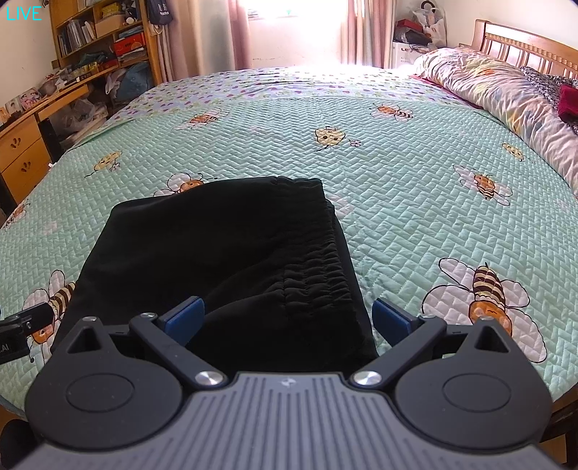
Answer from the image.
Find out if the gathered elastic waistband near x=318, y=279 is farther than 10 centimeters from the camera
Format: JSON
{"estimate": true}
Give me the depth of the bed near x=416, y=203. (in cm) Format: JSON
{"estimate_cm": 39.8}
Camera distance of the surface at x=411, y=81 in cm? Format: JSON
{"estimate_cm": 115.0}
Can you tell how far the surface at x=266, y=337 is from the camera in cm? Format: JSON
{"estimate_cm": 17.9}
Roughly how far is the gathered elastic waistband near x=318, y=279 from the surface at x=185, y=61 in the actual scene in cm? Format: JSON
{"estimate_cm": 239.7}
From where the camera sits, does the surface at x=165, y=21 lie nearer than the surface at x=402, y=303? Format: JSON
{"estimate": false}
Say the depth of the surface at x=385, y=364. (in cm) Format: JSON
{"estimate_cm": 6.2}
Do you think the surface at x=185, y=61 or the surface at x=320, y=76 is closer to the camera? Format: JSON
{"estimate": "surface at x=320, y=76"}
